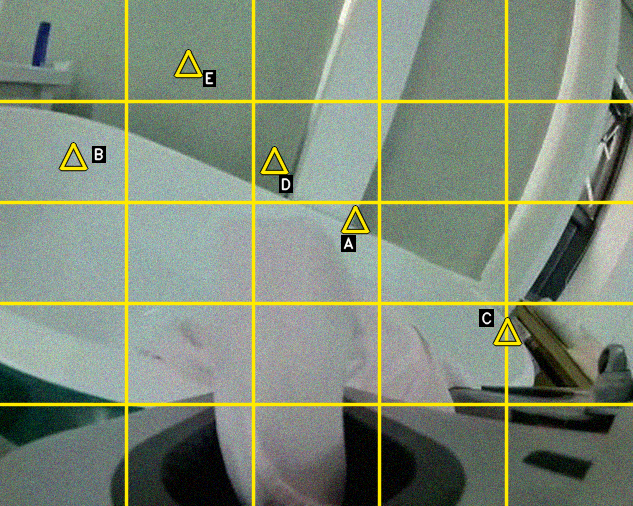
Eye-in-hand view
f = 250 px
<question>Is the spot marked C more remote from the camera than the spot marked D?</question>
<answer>No.</answer>
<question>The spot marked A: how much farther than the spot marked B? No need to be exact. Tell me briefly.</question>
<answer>Approximately 521 millimeters.</answer>
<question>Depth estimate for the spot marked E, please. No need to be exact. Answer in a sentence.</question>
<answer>I'd estimate 665 millimeters.</answer>
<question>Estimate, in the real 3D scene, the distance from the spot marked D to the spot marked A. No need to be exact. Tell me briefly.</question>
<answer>approx 379 millimeters</answer>
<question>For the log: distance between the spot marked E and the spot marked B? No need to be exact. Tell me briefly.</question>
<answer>Best guess: 489 millimeters.</answer>
